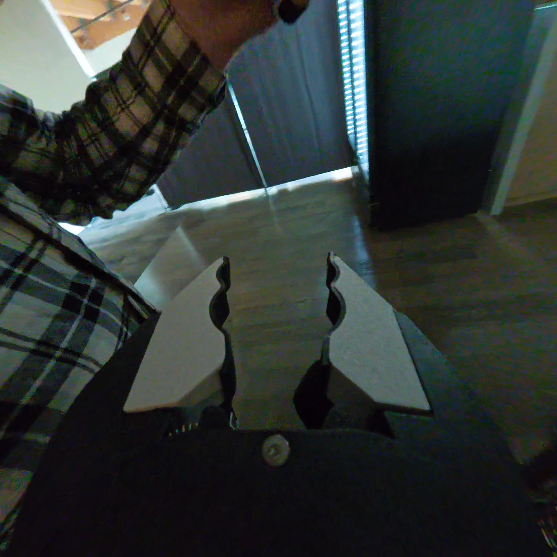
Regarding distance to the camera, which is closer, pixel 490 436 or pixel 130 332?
pixel 490 436

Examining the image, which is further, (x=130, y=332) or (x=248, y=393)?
(x=248, y=393)

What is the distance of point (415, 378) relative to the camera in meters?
0.068

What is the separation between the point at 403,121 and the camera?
1449 mm

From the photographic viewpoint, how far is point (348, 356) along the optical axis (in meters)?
0.074

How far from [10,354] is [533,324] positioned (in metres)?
1.723

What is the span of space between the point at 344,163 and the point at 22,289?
3231mm

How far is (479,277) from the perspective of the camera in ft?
4.719

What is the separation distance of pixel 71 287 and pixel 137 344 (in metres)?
0.184

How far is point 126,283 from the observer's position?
26.7 centimetres

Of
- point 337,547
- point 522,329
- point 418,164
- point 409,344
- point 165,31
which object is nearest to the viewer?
point 337,547

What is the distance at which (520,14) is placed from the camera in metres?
1.134

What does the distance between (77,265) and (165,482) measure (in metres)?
0.253

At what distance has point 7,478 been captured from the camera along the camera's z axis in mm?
126

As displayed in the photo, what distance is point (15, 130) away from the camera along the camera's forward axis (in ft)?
0.881

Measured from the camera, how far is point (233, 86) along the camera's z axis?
2586 mm

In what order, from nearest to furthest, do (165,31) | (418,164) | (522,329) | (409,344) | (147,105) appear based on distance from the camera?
1. (409,344)
2. (165,31)
3. (147,105)
4. (522,329)
5. (418,164)

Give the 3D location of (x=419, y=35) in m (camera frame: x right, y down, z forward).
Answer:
(0.684, -1.182, 1.210)

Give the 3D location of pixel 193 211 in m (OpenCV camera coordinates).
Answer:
(-1.270, -0.998, 3.668)

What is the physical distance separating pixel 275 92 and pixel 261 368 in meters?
2.708

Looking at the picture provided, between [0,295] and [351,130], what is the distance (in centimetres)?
298.0

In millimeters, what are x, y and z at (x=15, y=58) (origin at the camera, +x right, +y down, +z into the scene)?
(-4135, -3451, 3893)

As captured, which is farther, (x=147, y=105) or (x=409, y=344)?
(x=147, y=105)
